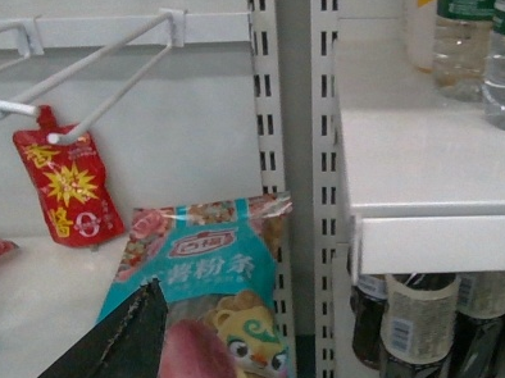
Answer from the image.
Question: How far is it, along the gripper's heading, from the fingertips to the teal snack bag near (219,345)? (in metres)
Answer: 0.237m

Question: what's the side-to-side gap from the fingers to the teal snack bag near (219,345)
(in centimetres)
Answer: 9.8cm left

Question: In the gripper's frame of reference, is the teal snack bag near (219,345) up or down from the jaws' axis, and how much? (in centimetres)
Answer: 27.1cm down

